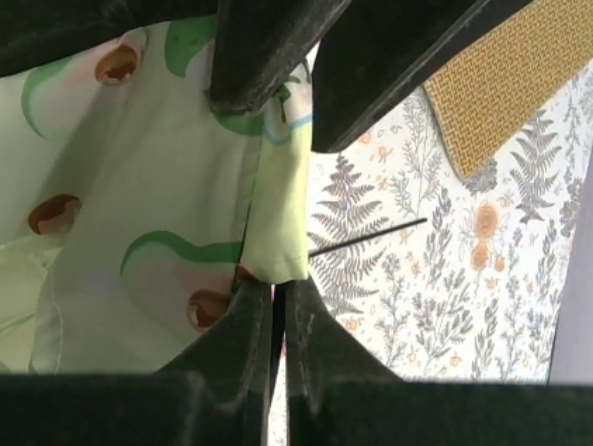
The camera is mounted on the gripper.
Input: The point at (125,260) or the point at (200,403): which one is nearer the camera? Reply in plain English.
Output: Depth-wise, of the point at (125,260) and the point at (200,403), the nearer is the point at (200,403).
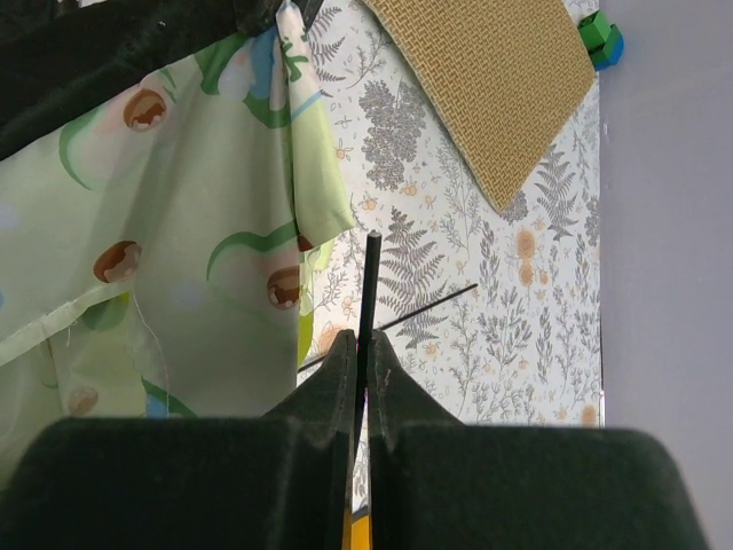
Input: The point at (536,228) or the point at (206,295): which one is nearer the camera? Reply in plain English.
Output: Depth-wise, of the point at (536,228) and the point at (206,295), the nearer is the point at (206,295).
